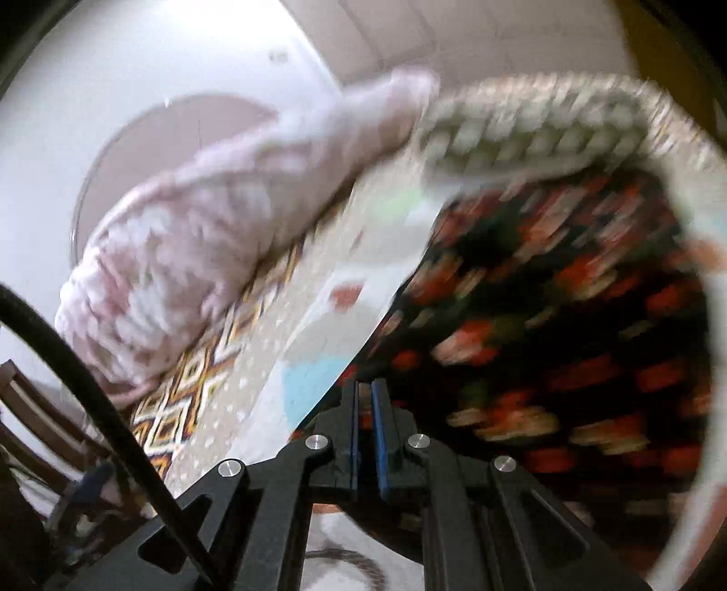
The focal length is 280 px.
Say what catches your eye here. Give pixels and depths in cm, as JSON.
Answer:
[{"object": "garment", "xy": [558, 345], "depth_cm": 10.6}]

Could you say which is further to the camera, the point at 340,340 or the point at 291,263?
the point at 291,263

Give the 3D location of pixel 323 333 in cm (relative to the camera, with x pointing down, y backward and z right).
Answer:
(2.3, -32.2, -4.1)

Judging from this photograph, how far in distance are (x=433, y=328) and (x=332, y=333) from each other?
0.185 metres

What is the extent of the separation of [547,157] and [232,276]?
565 mm

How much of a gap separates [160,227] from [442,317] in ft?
1.541

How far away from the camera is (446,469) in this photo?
0.064m

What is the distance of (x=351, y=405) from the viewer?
0.328 feet

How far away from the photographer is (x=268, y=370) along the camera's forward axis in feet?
1.061

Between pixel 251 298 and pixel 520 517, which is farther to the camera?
pixel 251 298

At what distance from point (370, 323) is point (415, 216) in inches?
7.59

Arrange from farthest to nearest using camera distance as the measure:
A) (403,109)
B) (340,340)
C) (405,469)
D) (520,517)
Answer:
(403,109) > (340,340) > (405,469) > (520,517)

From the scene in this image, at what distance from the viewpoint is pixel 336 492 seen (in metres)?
0.064

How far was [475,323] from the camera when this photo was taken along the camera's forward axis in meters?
0.132

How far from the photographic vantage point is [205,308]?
47.4cm

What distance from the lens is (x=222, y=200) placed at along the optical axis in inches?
15.83

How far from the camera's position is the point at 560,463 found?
0.078 meters

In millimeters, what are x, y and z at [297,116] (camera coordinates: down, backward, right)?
(-401, -458, -126)
